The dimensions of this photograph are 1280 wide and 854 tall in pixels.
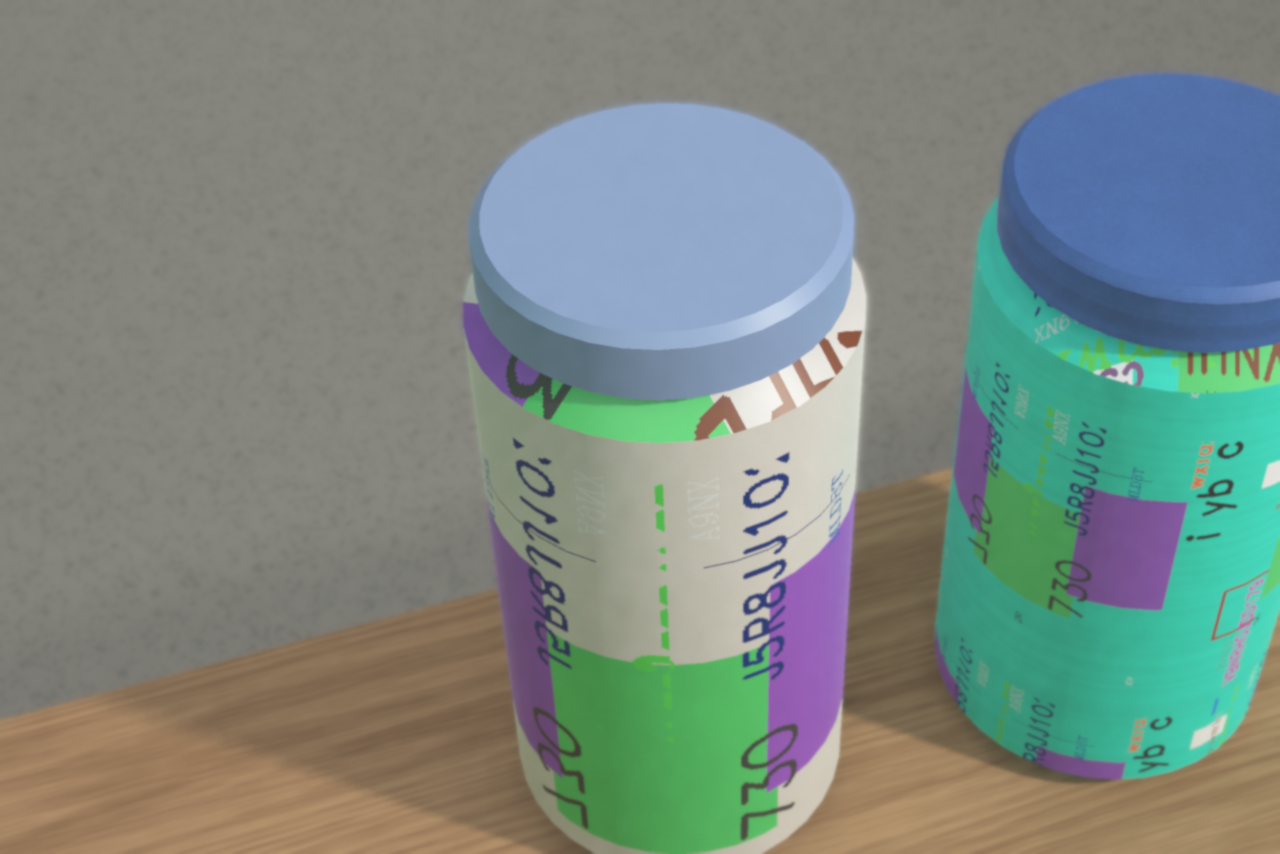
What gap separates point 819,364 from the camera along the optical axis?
1.073ft

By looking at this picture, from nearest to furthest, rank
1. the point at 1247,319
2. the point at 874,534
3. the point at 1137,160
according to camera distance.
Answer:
the point at 1247,319
the point at 1137,160
the point at 874,534

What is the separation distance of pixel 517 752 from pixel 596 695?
0.242 ft

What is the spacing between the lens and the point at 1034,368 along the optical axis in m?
0.35

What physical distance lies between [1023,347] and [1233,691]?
0.348ft

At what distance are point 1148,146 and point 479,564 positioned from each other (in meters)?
1.36

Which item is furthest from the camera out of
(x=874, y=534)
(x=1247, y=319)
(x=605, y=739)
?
(x=874, y=534)

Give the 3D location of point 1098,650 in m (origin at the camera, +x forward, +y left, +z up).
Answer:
(0.393, -0.092, -0.045)

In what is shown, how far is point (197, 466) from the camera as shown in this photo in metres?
1.79

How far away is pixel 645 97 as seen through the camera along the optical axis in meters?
2.17

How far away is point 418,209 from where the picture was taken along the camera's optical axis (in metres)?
2.04

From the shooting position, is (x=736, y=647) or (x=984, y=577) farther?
(x=984, y=577)

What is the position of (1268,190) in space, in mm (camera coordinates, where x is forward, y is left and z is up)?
(347, -112, 42)

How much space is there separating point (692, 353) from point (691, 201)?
35mm

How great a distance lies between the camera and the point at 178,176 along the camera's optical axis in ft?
6.88

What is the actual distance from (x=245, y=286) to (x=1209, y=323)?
1709 millimetres

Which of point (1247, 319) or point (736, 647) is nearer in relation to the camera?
point (1247, 319)

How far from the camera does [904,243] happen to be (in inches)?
77.78

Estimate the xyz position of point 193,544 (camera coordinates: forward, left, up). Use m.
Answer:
(1.719, 0.393, -0.103)

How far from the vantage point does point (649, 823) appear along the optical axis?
397 mm

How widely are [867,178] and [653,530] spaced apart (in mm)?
1757

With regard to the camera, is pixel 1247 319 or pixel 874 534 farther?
pixel 874 534

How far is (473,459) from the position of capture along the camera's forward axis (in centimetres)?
178.1
